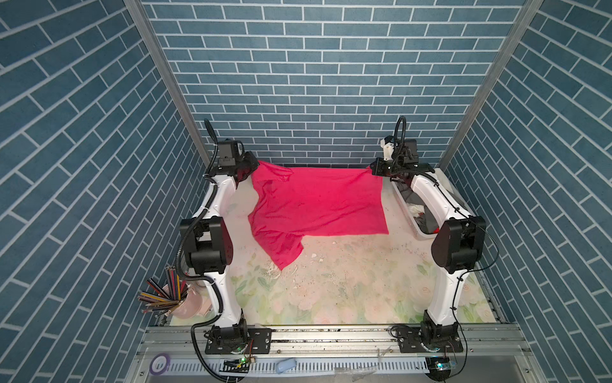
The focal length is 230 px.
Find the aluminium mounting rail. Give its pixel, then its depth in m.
(481, 341), 0.770 m
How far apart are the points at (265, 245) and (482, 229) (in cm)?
73.5
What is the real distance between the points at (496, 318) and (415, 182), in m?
0.60
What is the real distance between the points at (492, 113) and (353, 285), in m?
0.84
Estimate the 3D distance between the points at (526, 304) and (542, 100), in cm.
63.5
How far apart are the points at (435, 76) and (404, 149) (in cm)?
39.5
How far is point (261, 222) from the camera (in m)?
1.01
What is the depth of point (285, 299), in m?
0.84
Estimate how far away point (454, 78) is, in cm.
89.7
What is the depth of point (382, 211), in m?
1.08
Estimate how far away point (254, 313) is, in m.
0.81
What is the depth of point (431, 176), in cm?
66.2
